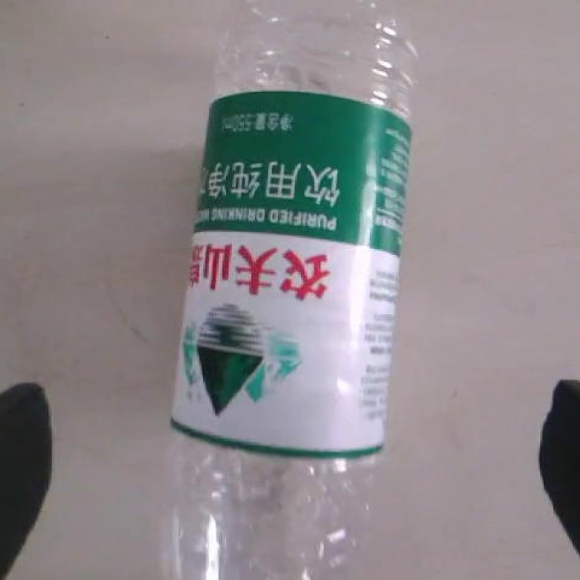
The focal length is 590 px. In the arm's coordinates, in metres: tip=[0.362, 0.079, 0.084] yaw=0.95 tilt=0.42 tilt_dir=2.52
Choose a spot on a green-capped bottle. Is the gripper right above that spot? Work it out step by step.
Green-capped bottle: pixel (286, 302)
Going straight down, the gripper lands at: (298, 403)
Error right in the image ≈ -0.003 m
Error up in the image ≈ 0.025 m
Image right, in the arm's axes = (cos(yaw), sin(yaw)) = (cos(0.95), sin(0.95)) = (0.582, 0.813)
Image up, in the arm's axes = (-sin(yaw), cos(yaw)) = (-0.813, 0.582)
Move = error right · image right + error up · image up = -0.003 · (0.582, 0.813) + 0.025 · (-0.813, 0.582) = (-0.022, 0.012) m
Goal = tip + move = (0.362, 0.079) + (-0.022, 0.012) = (0.340, 0.091) m
Distance to move = √((-0.022)² + 0.012²) = 0.025 m
Lined up (within 0.02 m)? 0.025 ≥ 0.02, so no
